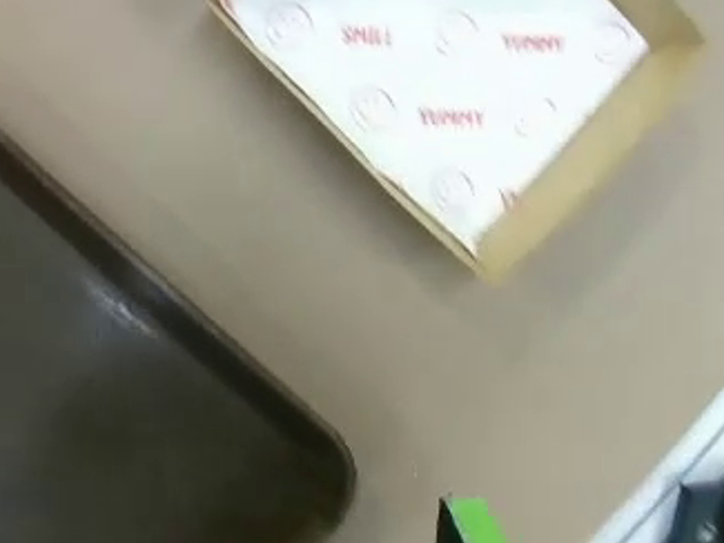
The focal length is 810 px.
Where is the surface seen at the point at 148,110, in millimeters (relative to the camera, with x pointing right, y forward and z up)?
(-78, 287, 60)

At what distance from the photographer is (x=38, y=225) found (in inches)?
11.07

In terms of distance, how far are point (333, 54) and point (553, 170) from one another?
96mm

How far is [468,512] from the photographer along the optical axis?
0.430ft

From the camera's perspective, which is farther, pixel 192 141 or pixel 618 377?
pixel 618 377

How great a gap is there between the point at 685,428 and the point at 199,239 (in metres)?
0.224

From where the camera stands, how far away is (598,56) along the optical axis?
0.310 m

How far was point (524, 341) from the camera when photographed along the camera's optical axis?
0.318 metres

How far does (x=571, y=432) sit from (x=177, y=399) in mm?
162

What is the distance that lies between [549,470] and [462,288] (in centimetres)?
8.8

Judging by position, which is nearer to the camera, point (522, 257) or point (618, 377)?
point (522, 257)

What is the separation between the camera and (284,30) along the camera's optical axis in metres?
0.285

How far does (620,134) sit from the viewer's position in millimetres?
293

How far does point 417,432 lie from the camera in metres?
0.316

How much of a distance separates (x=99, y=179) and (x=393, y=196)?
0.111 meters

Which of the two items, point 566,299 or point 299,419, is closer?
point 299,419

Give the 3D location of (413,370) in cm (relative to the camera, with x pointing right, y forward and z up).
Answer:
(2.0, 31.3, -3.8)

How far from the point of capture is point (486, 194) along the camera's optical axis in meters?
0.310

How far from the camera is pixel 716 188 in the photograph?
0.325m

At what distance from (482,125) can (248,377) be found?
13.0 centimetres

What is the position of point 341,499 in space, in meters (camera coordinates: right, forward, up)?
(-0.006, 0.286, -0.083)
